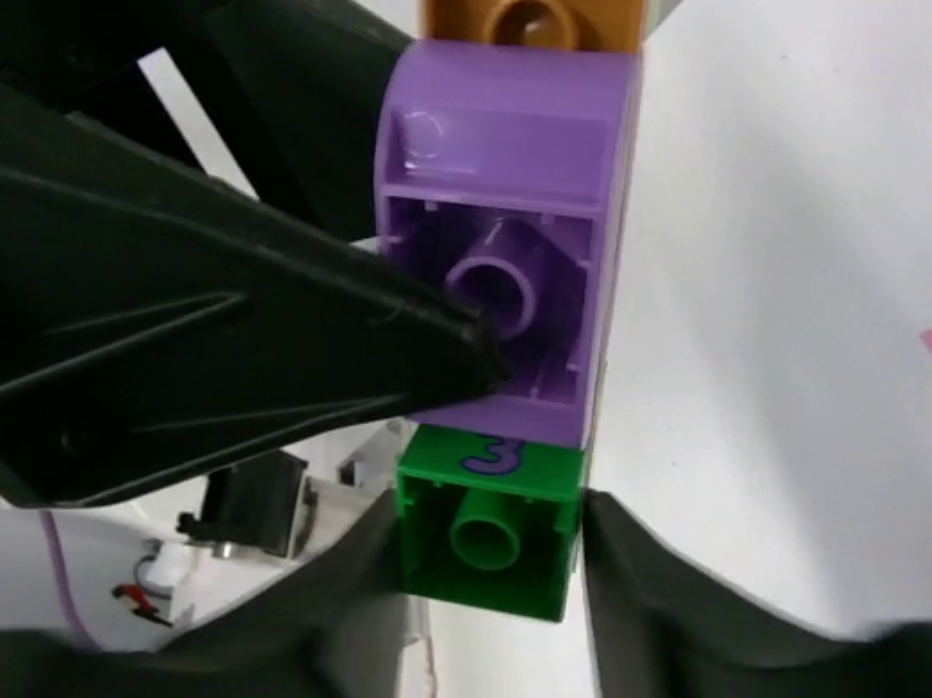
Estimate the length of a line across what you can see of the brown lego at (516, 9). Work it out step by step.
Actual span ≈ 3.2 cm
Endpoints: (425, 9), (645, 9)
Span in pixels = 645 - 425 = 220 px
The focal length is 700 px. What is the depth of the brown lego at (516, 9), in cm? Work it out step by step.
Distance = focal length × actual span / span in pixels = 700 × 3.2 / 220 = 10.2 cm
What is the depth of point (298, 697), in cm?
6.3
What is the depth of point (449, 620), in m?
0.491
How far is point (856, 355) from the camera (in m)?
0.317
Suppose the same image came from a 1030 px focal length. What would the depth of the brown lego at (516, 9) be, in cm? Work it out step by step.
Distance = focal length × actual span / span in pixels = 1030 × 3.2 / 220 = 15.0 cm
